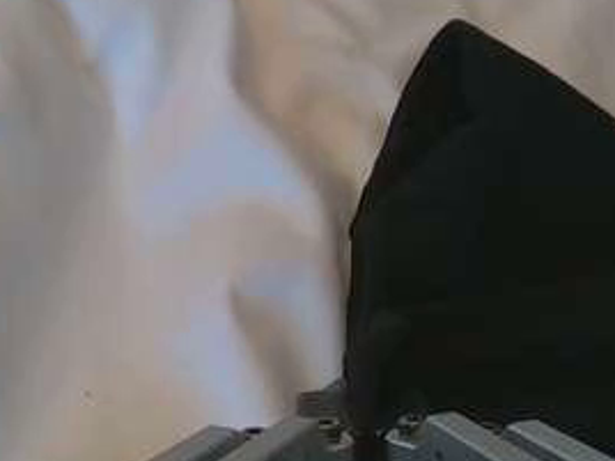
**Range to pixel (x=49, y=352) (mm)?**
241 millimetres

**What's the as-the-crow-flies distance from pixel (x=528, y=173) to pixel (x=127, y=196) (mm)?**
132 millimetres

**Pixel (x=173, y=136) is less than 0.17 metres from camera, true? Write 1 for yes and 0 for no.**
0

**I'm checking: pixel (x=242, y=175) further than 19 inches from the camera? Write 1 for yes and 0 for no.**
0

